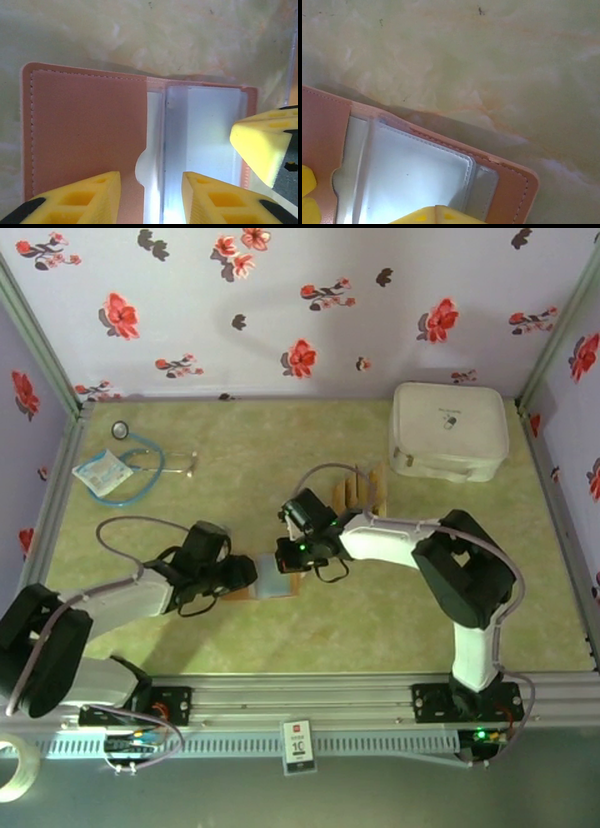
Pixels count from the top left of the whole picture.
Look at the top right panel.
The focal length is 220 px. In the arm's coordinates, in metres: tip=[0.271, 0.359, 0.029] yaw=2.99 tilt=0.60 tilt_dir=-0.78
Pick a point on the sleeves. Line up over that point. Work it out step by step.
Sleeves: pixel (413, 182)
Spot straight below the gripper: (442, 209)
Offset right in the picture ≈ -0.016 m
Offset up in the picture ≈ 0.012 m
Picture right, in the arm's axes = (cos(yaw), sin(yaw)) = (cos(2.99), sin(2.99)) = (-0.989, 0.151)
Picture up, in the arm's axes = (-sin(yaw), cos(yaw)) = (-0.151, -0.989)
Move = offset right × picture right + offset up × picture up = -0.016 × (-0.989, 0.151) + 0.012 × (-0.151, -0.989) = (0.014, -0.014) m
New position = tip + move = (0.271, 0.359) + (0.014, -0.014) = (0.285, 0.345) m
Length of the move = √(0.014² + (-0.014)²) = 0.01980 m
Lined up before the move (within 0.02 m)? 0.01980 < 0.02, so yes
